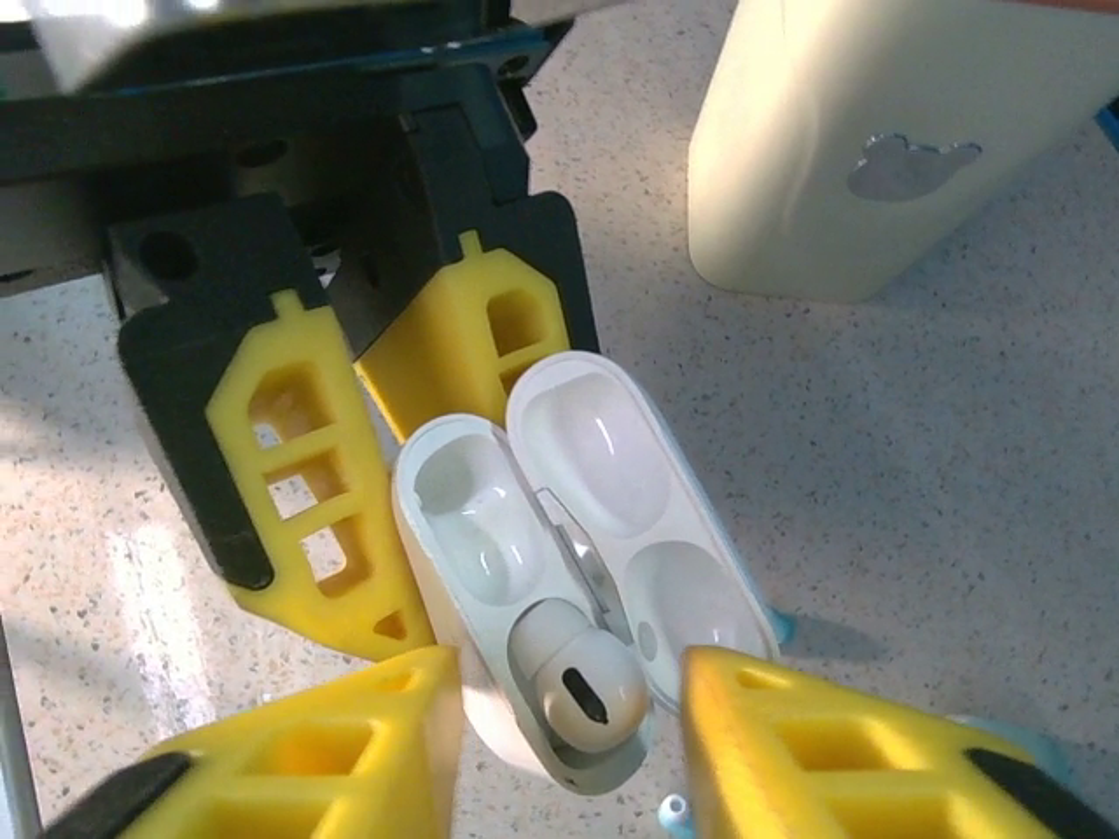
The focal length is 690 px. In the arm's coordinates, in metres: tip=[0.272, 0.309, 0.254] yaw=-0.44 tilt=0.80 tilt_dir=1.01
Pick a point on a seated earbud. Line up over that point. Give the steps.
Seated earbud: pixel (577, 691)
Going straight down, the gripper lands at: (572, 680)
Error right in the picture ≈ 0.001 m
Error up in the picture ≈ -0.002 m
Picture right, in the arm's axes = (cos(yaw), sin(yaw)) = (cos(-0.44), sin(-0.44)) = (0.905, -0.426)
Picture up, in the arm's axes = (-sin(yaw), cos(yaw)) = (0.426, 0.905)
Move = error right × picture right + error up × picture up = 0.001 × (0.905, -0.426) + (-0.002) × (0.426, 0.905) = (0.000, -0.002) m
Target = tip + move = (0.272, 0.309) + (0.000, -0.002) = (0.272, 0.307) m
Distance to move = √(0.000² + (-0.002)²) = 0.002 m
Already lined up (within 0.02 m)? 0.002 < 0.02, so yes
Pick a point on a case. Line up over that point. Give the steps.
Case: pixel (474, 526)
Going straight down, the gripper lands at: (572, 680)
Error right in the picture ≈ -0.014 m
Error up in the picture ≈ 0.022 m
Picture right, in the arm's axes = (cos(yaw), sin(yaw)) = (cos(-0.44), sin(-0.44)) = (0.905, -0.426)
Picture up, in the arm's axes = (-sin(yaw), cos(yaw)) = (0.426, 0.905)
Move = error right × picture right + error up × picture up = -0.014 × (0.905, -0.426) + 0.022 × (0.426, 0.905) = (-0.003, 0.026) m
Target = tip + move = (0.272, 0.309) + (-0.003, 0.026) = (0.269, 0.335) m
Distance to move = √((-0.003)² + 0.026²) = 0.026 m
Already lined up (within 0.02 m)? 0.026 ≥ 0.02, so no
